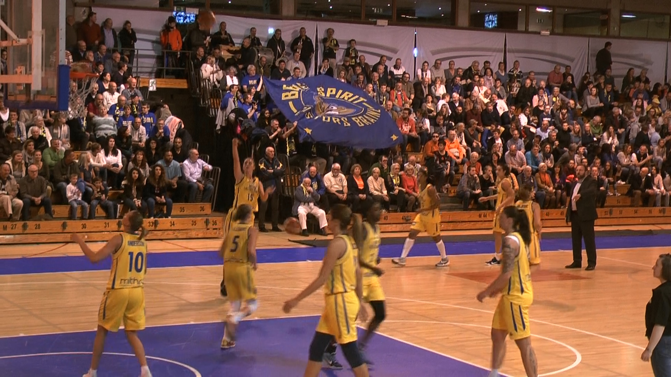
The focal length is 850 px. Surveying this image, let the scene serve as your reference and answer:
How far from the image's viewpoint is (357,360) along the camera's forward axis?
22.8 feet

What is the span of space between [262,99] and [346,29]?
588 centimetres

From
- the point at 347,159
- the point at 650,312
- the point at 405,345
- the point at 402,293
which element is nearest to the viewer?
the point at 650,312

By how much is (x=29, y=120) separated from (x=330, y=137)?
6918 mm

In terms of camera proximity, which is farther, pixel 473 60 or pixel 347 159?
pixel 473 60

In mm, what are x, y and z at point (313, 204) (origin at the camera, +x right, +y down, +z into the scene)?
(-514, 377, 19656)

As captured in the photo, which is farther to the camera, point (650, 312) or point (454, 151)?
point (454, 151)

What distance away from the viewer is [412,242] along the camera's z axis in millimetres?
15758

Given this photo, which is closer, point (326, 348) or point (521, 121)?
point (326, 348)

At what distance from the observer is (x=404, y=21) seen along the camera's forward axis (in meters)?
28.0

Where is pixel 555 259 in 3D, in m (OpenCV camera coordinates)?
(4.53, 1.46, 17.45)

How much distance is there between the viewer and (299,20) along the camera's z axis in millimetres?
25641

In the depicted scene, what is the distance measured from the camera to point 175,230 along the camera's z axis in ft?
61.0

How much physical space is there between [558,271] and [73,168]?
390 inches

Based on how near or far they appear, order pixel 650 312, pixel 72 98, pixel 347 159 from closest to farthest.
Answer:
1. pixel 650 312
2. pixel 72 98
3. pixel 347 159

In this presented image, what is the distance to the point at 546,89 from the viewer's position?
28.5 m

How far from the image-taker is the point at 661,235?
2206 centimetres

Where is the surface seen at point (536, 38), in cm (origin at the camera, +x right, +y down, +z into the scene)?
(706, -526, 2970)

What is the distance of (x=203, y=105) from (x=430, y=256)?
27.0ft

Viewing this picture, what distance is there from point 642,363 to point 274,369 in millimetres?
4099

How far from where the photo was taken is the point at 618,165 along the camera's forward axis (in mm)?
25078

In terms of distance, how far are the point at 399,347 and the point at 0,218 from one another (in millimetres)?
10527

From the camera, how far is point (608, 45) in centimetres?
3020
